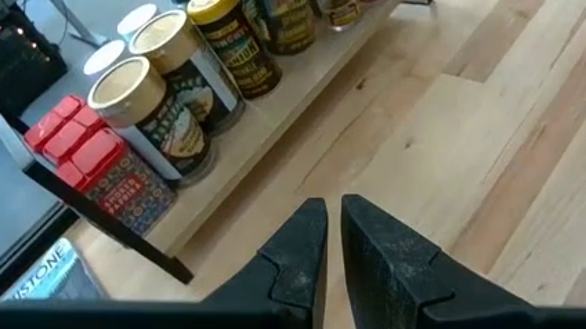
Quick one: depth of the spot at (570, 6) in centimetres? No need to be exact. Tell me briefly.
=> It's roughly 42cm from the lens.
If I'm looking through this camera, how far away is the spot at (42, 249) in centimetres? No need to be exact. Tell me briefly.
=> It's about 51cm away.
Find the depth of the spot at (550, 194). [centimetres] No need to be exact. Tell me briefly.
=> It's roughly 32cm from the lens.
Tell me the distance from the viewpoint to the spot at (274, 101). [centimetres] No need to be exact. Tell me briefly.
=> Somewhere near 44cm.
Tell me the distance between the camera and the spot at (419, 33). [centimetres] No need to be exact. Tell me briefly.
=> It's roughly 48cm from the lens.
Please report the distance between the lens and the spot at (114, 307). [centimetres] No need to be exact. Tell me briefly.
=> The spot at (114, 307) sits about 4cm away.
